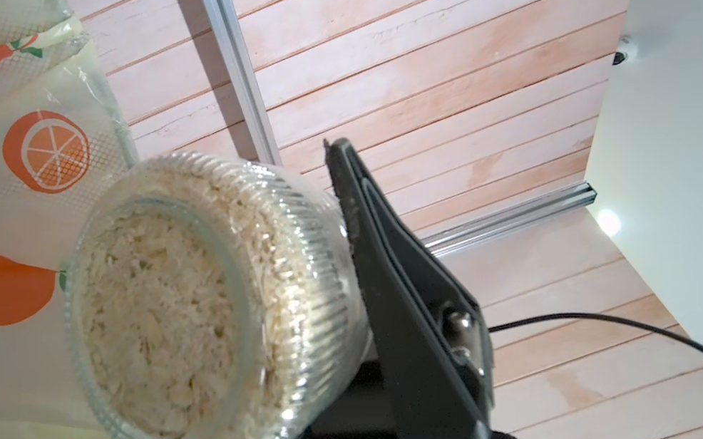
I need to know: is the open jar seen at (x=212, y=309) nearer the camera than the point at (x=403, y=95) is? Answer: yes
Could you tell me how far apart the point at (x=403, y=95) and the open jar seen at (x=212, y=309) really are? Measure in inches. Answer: 26.4 in
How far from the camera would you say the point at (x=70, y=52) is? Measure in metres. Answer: 0.258 m
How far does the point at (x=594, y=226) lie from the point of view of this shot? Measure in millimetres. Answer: 1021 mm
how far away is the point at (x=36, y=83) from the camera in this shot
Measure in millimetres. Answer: 253 mm
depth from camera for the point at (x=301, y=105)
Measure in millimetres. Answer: 664 mm
